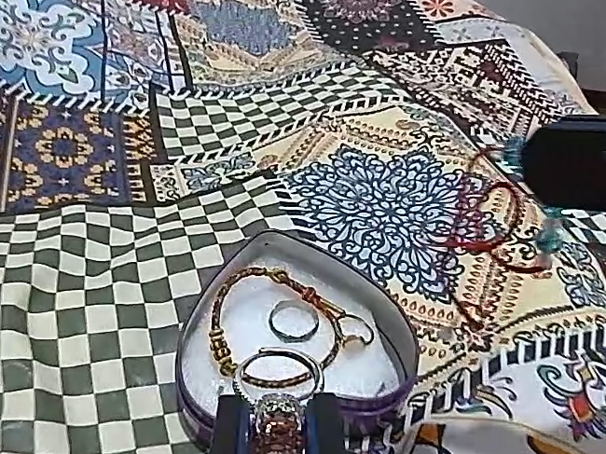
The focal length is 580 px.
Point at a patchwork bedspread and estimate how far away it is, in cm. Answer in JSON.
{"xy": [57, 321], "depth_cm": 26.1}
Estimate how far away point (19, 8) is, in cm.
43.0
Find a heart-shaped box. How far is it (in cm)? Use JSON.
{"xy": [373, 404], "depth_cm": 22.0}
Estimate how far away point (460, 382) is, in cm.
24.7
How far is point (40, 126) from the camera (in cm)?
39.1
